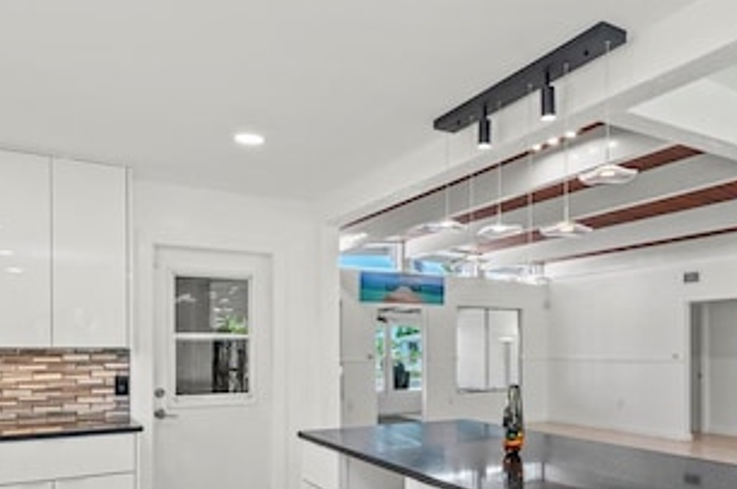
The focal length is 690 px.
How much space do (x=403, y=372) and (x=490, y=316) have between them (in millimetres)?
1994

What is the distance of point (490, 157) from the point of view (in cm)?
333

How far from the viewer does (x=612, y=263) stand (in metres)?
9.70

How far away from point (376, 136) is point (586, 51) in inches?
55.2

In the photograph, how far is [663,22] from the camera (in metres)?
2.38

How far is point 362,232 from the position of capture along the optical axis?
6758mm

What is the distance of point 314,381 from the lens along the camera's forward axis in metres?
5.02

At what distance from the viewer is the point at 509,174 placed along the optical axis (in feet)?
15.1

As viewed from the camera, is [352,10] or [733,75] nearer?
[352,10]

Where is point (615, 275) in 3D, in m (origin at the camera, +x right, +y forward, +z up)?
(3.75, 10.20, -0.50)

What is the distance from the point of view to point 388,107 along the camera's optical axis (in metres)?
3.30

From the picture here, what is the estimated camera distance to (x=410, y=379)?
9710 millimetres

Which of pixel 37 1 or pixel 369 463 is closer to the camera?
pixel 37 1

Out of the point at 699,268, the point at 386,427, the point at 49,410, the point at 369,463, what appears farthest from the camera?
the point at 699,268

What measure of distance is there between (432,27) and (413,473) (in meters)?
1.57

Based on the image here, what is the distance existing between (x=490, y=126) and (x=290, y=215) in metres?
2.34

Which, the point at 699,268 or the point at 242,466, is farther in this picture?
the point at 699,268

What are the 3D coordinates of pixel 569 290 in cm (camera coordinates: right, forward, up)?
(329, 1100, -77)

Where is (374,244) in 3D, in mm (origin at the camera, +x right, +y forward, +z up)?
(96, 8056, -36)

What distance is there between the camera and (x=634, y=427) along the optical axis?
9.54m

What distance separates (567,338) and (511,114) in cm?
860

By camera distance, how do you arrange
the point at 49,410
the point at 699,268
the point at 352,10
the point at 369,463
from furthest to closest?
the point at 699,268 → the point at 49,410 → the point at 369,463 → the point at 352,10

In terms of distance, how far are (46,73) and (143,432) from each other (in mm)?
2151
